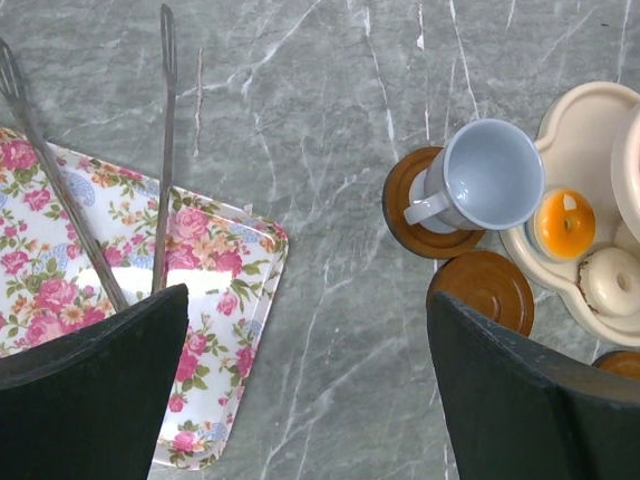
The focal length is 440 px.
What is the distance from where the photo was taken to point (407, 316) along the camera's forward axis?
16.10 inches

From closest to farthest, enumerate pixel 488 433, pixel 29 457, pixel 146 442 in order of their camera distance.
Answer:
1. pixel 29 457
2. pixel 488 433
3. pixel 146 442

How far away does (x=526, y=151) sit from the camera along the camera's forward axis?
34.1cm

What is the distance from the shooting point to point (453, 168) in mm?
381

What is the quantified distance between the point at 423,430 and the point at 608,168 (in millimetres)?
341

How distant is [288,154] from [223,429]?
0.246 m

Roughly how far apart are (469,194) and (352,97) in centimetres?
14.7

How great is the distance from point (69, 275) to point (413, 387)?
1.026 ft

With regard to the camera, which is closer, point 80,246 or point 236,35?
point 80,246

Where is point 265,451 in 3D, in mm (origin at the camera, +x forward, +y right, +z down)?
(368, -46, 180)

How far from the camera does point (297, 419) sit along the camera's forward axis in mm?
377

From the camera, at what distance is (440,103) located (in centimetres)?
44.8

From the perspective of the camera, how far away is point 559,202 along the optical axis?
41.3cm

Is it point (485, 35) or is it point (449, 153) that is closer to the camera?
point (449, 153)

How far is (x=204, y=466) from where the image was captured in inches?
13.51

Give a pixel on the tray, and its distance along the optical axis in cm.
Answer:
(210, 310), 37.2 cm

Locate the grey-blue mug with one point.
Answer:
(486,175)

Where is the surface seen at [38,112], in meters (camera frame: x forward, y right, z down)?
(0.371, -0.239, -0.109)

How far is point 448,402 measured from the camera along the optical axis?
122 millimetres
